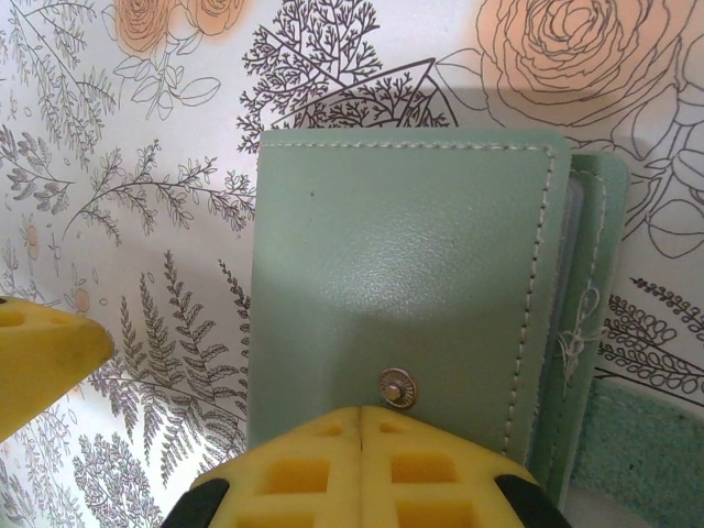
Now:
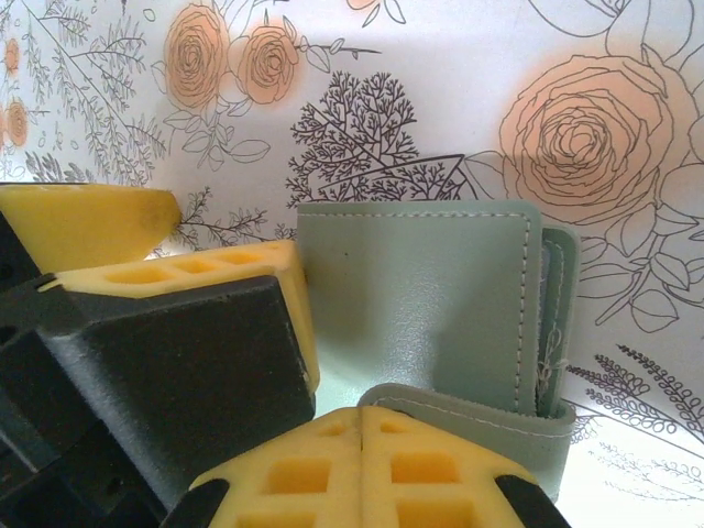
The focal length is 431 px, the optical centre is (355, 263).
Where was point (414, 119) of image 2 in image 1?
[376, 25]
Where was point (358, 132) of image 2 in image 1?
[314, 51]
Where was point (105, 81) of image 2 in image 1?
[57, 37]
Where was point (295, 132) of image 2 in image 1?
[246, 62]
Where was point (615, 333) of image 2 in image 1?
[628, 263]
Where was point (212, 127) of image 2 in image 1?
[162, 70]
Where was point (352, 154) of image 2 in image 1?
[308, 78]
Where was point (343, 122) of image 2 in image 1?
[298, 42]
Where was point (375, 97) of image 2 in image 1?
[333, 6]
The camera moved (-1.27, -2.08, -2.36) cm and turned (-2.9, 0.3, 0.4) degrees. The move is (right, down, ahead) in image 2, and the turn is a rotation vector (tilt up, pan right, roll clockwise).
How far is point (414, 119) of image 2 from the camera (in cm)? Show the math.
Same point in image 1: (376, 25)
Lens distortion: small
Corrected for the turn = (376, 25) rotated by (2.9, -0.3, -0.4) degrees = (373, -4)
Parallax in y = -4 - 119 = -123 px
Pixels from centre = -4 - 263 = -267 px
Depth = (focal length * move down - pixels from centre * move ahead) / parallax = (431 * (-2.08) - (-267) * (-2.36)) / (-123) = (-896.48 - 630.12) / (-123) = -1526.6 / (-123) = 12.4 cm
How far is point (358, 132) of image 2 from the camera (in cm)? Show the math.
Same point in image 1: (314, 51)
Lens distortion: small
Corrected for the turn = (314, 51) rotated by (2.9, -0.3, -0.4) degrees = (309, 23)
Parallax in y = 23 - 132 = -109 px
Pixels from centre = 23 - 263 = -240 px
Depth = (focal length * move down - pixels from centre * move ahead) / parallax = (431 * (-2.08) - (-240) * (-2.36)) / (-109) = (-896.48 - 566.4) / (-109) = -1462.88 / (-109) = 13.4 cm
